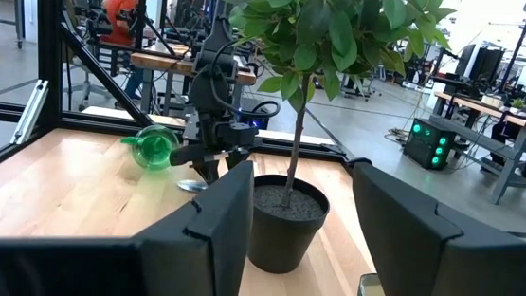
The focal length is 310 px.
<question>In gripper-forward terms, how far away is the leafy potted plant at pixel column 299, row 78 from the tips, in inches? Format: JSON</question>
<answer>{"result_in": 7.8}</answer>
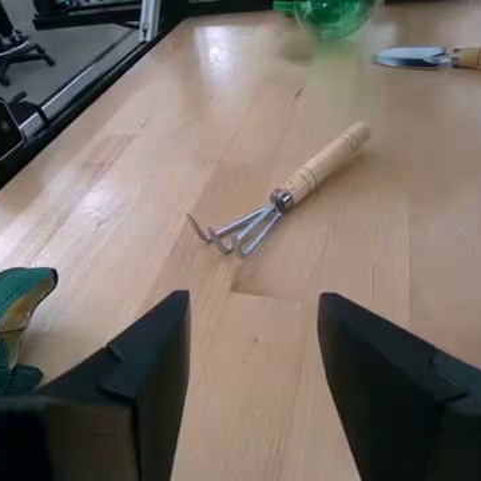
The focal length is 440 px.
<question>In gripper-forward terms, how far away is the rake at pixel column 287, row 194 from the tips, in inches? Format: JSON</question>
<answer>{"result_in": 6.7}</answer>
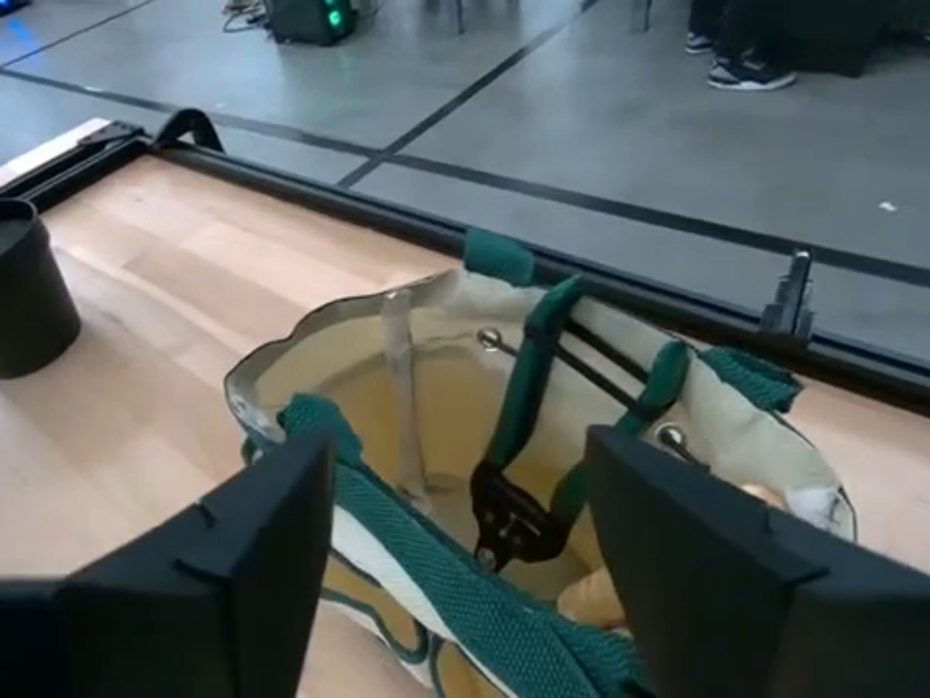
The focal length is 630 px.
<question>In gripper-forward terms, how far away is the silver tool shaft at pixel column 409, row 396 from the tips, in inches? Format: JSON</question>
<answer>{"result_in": 5.6}</answer>
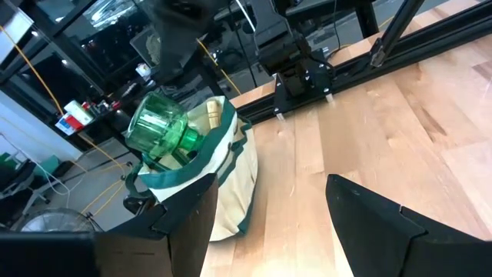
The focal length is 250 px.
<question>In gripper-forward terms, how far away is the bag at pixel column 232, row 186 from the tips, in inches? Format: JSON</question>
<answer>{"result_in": 7.8}</answer>
